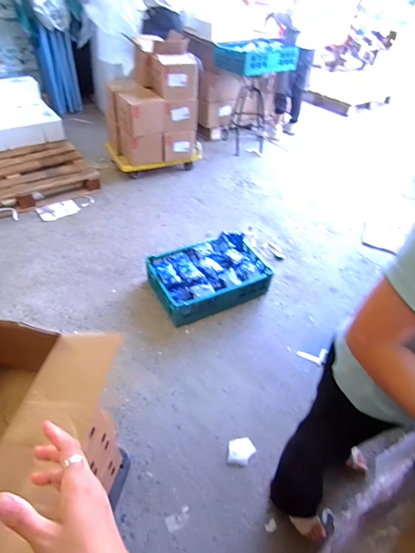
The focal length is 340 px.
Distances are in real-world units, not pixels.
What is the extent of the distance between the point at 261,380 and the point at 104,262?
111.1 centimetres

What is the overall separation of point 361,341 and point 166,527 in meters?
1.026

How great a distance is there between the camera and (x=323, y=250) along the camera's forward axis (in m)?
2.171

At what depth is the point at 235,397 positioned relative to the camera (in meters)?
1.464

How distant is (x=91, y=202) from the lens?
2.352 metres

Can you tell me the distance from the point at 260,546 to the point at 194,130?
2376 millimetres

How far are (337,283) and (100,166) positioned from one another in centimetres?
186.2

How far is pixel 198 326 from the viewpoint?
5.644 ft

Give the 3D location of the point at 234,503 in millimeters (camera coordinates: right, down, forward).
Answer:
(93, 796, 1206)

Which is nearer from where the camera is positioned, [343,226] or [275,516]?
[275,516]

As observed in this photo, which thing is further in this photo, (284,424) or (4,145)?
(4,145)

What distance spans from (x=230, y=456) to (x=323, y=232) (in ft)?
5.115

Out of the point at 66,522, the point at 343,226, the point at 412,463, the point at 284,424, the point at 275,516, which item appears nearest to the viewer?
the point at 66,522

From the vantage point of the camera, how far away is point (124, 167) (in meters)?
2.491

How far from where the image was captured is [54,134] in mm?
2563

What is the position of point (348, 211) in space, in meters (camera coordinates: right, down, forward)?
(1.002, -0.461, 2.446)

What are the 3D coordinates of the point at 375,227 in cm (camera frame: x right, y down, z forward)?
(109.3, -32.0, 224.2)

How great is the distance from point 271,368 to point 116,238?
4.038 ft

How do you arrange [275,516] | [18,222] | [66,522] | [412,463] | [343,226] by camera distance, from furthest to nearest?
[343,226] → [18,222] → [275,516] → [412,463] → [66,522]

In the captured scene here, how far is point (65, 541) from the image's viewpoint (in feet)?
0.942

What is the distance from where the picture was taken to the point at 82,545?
0.288m

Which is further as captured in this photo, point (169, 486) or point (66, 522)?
point (169, 486)

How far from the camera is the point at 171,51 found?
221.0 centimetres
